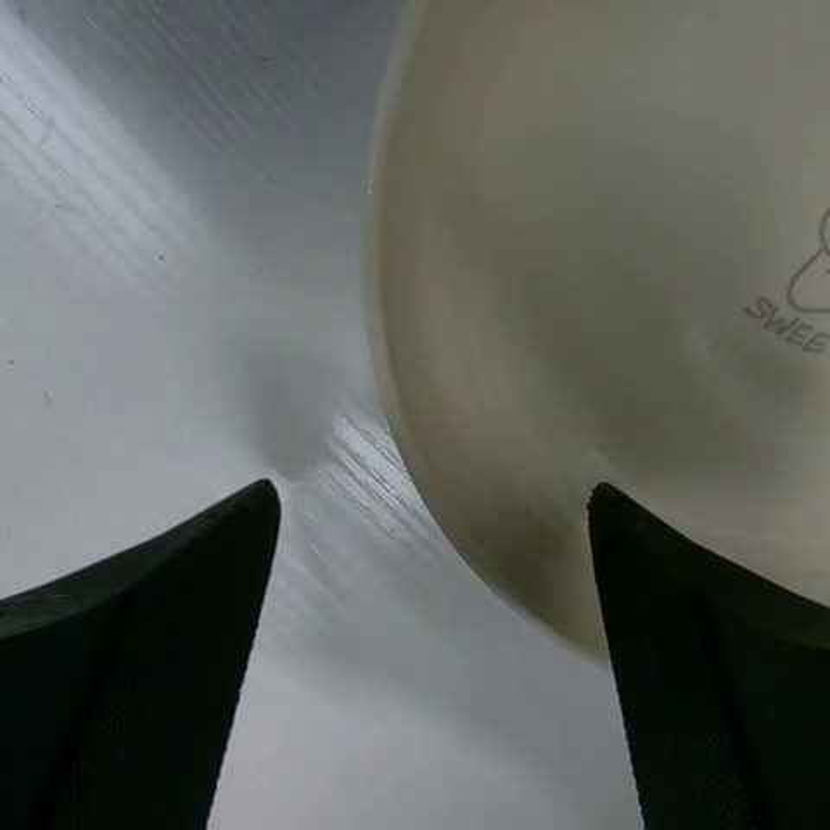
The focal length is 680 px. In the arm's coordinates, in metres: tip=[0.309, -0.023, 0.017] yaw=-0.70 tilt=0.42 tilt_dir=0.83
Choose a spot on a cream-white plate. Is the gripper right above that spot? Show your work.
Cream-white plate: at (668, 312)
Spot straight below the gripper: (431, 497)
Offset right in the picture: about 0.049 m
Offset up in the picture: about 0.040 m
Picture right, in the arm's axes = (cos(yaw), sin(yaw)) = (cos(-0.70), sin(-0.70)) = (0.765, -0.644)
Picture up, in the arm's axes = (-sin(yaw), cos(yaw)) = (0.644, 0.765)
Move = offset right * picture right + offset up * picture up = 0.049 * (0.765, -0.644) + 0.040 * (0.644, 0.765) = (0.063, -0.001) m
Goal = tip + move = (0.309, -0.023) + (0.063, -0.001) = (0.372, -0.024) m
Distance to move = sqrt(0.063^2 + (-0.001)^2) = 0.063 m
Lined up (within 0.02 m)? 0.063 >= 0.02, so no
